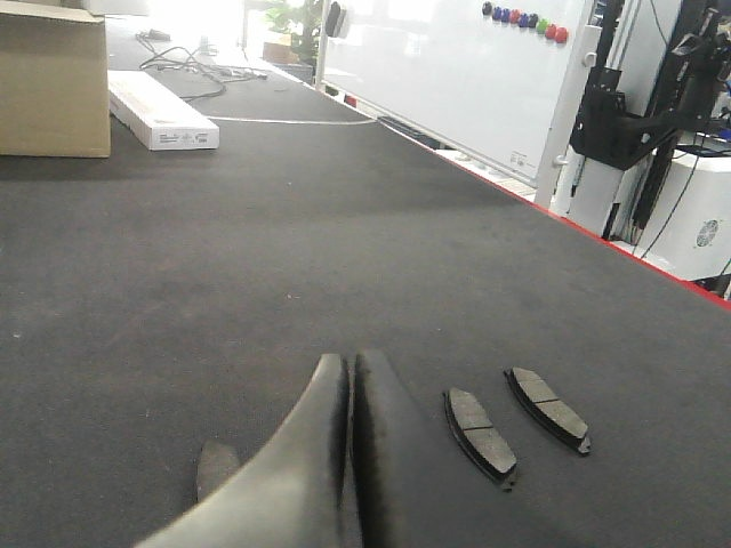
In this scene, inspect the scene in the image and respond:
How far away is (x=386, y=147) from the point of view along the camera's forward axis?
4.599 feet

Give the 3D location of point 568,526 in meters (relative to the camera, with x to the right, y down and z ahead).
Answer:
(0.165, 0.211, 0.431)

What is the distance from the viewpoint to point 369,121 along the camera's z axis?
1.639m

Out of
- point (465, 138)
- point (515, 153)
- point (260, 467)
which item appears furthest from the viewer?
point (465, 138)

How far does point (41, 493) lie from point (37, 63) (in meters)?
0.772

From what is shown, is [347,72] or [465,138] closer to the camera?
[465,138]

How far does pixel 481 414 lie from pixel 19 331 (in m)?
0.442

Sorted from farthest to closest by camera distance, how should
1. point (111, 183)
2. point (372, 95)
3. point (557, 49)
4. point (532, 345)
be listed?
point (372, 95) > point (557, 49) > point (111, 183) > point (532, 345)

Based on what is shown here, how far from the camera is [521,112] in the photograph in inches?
48.05

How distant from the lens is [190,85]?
1769 mm

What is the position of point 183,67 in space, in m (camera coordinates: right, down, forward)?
(-0.599, -0.650, 2.019)

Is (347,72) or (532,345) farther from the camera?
(347,72)

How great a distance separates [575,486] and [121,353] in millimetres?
418

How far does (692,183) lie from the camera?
158.0 centimetres

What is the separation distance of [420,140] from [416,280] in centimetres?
90.6

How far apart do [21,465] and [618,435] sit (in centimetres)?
50.5

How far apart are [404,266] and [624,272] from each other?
364mm

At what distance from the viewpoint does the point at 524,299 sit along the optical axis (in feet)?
2.473

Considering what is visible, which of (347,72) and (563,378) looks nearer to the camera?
(563,378)

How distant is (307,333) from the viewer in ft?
1.989

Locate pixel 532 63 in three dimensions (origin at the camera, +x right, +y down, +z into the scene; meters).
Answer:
(0.380, -0.391, 1.184)

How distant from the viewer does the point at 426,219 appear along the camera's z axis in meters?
0.981

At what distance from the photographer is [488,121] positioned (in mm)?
1314
